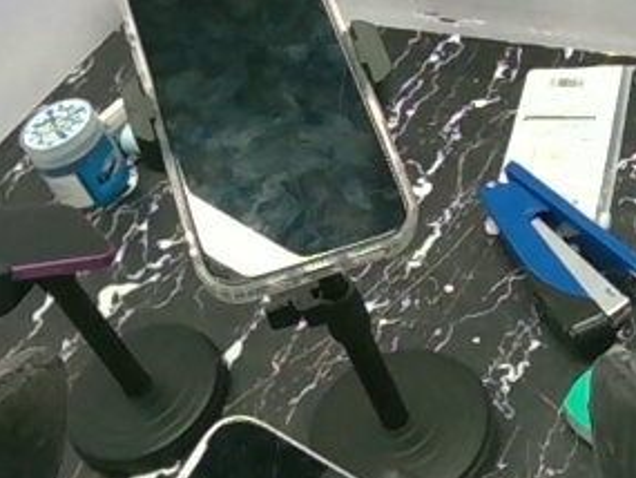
1. The blue jar is the goal: which vertical direction on screen gets the blue stapler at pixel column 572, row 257 there?
up
2. in terms of distance from the camera, is the blue jar farther or closer than the phone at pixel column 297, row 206?
farther
3. For grasp planning: is the width of the blue jar more than 10 cm? (yes/no)
No
4. If the phone stays put, which way does the blue jar go to reach it, right or left?
right
